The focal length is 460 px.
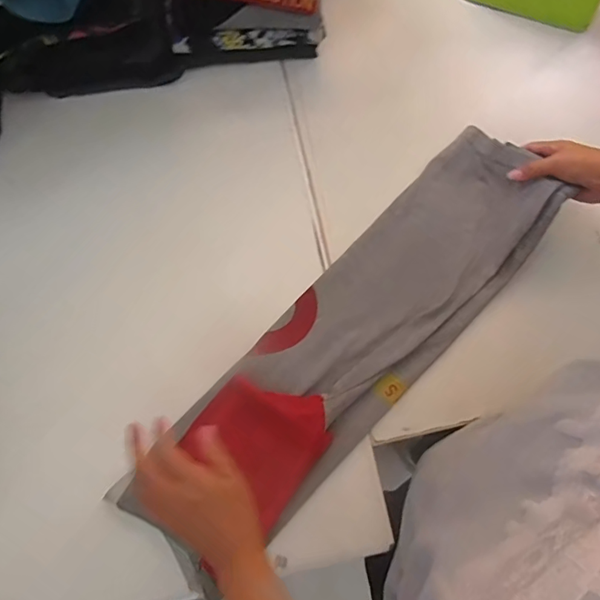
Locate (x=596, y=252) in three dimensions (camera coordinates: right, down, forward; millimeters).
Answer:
(377, -61, 579)

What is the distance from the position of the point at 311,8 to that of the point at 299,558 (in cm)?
63.8

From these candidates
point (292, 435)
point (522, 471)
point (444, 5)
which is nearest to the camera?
point (522, 471)

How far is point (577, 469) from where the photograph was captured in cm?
28.7

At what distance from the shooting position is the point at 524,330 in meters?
0.564

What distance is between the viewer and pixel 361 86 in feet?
2.200

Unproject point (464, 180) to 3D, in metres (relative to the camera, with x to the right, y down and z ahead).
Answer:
(0.213, -0.154, 0.588)

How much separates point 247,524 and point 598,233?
0.545 m

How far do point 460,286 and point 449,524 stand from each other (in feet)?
0.975

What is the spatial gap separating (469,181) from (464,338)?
20.0 cm

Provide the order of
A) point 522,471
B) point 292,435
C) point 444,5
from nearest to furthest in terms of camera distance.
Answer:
1. point 522,471
2. point 292,435
3. point 444,5

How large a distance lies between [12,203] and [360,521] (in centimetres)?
59.4

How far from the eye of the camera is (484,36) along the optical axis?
0.673 metres

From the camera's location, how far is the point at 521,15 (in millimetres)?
641

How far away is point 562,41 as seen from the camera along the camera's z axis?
64.5 centimetres

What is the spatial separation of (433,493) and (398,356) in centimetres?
16.0

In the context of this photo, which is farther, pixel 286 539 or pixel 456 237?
pixel 456 237

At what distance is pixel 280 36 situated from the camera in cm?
58.6

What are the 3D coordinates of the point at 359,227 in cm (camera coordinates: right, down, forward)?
(7.8, -9.5, 59.6)

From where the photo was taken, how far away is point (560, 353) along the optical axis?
0.557 m

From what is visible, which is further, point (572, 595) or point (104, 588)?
point (104, 588)

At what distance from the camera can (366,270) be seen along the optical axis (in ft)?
1.899
